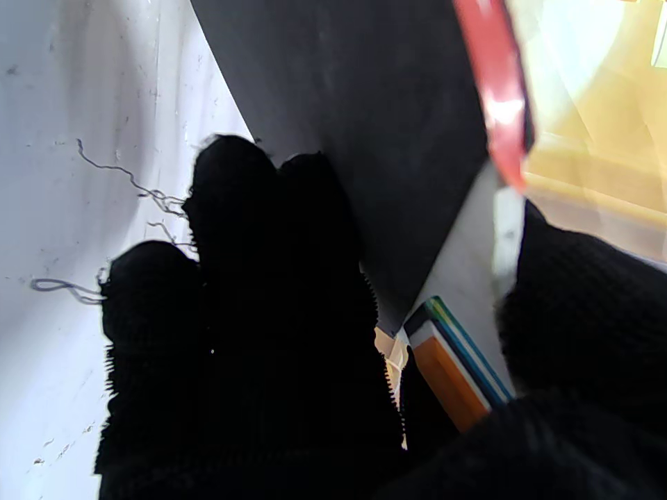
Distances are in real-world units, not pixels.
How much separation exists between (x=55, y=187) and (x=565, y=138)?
1.859 ft

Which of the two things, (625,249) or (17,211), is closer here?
(17,211)

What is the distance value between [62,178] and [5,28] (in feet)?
0.187

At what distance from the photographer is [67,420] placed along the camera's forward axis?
0.216m

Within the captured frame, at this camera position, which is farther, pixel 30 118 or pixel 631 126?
pixel 631 126

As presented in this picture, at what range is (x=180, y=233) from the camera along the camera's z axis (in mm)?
264

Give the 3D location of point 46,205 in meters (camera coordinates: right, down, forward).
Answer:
(-0.116, -0.018, 0.159)

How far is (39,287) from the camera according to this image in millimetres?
170

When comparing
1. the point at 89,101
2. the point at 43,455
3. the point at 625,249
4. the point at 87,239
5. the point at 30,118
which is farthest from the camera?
the point at 625,249

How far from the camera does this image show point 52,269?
0.173 m

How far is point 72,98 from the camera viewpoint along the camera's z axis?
0.154m

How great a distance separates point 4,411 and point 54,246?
77 mm

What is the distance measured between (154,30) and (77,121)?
5.9cm

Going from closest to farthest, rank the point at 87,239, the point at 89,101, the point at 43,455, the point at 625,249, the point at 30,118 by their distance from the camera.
the point at 30,118, the point at 89,101, the point at 87,239, the point at 43,455, the point at 625,249

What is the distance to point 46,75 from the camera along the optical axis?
5.57 inches

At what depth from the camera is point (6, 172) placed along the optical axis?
0.457 feet

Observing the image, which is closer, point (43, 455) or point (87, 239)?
point (87, 239)

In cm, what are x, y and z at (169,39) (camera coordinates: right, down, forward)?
(-8.1, -10.5, 19.2)

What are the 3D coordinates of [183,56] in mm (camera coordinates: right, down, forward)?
(-80, -103, 206)

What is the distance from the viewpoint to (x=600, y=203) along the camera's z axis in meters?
0.484

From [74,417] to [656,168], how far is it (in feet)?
2.184

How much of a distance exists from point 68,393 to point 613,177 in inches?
24.09

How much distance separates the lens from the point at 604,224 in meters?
0.479
